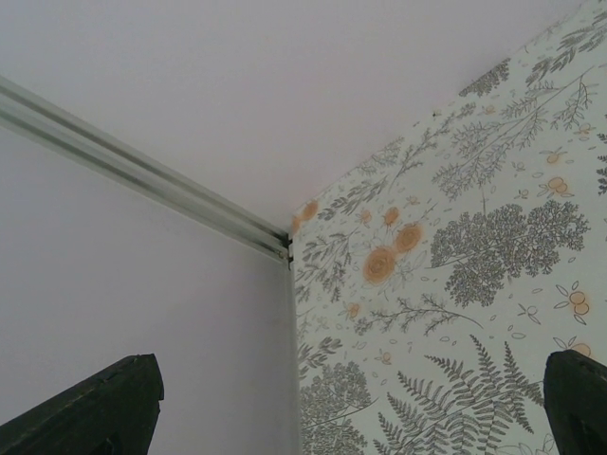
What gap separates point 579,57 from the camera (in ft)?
1.117

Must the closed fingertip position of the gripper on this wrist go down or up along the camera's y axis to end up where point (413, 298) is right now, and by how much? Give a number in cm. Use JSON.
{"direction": "down", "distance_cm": 3.0}

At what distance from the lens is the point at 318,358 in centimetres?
41.9

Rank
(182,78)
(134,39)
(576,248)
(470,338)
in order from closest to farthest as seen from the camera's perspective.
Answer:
1. (576,248)
2. (470,338)
3. (134,39)
4. (182,78)

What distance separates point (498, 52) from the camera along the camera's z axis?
1.312 ft

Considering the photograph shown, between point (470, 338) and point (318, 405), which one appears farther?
point (318, 405)

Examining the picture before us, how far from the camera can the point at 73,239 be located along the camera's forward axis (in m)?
0.399

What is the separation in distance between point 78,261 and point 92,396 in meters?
0.356

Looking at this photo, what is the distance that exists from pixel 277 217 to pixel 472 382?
1.143 feet

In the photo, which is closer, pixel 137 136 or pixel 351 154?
pixel 137 136

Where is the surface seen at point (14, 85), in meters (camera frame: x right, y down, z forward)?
(-0.271, -0.134, 0.411)

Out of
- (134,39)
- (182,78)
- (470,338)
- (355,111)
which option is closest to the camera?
(470,338)

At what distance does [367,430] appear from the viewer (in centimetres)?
34.2

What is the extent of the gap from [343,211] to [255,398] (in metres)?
0.229

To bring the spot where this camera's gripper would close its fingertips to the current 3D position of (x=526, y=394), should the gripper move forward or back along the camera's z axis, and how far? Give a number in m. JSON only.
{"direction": "forward", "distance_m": 0.168}

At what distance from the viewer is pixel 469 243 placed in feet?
1.134

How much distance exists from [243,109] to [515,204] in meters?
0.287

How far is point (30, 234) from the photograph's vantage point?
0.375 metres

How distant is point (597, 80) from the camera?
31.8cm

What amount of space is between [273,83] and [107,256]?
235 millimetres

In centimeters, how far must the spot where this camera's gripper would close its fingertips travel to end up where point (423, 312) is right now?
27.6

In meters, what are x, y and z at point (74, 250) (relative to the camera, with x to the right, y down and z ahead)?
(-0.208, 0.021, 0.394)

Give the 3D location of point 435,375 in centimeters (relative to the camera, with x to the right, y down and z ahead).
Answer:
(10.6, 11.8, 31.7)

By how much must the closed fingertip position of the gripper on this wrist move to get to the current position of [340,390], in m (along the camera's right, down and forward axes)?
(0.024, 0.118, 0.288)

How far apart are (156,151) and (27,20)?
158 mm

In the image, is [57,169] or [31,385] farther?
[57,169]

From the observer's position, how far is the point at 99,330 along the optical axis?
0.372 metres
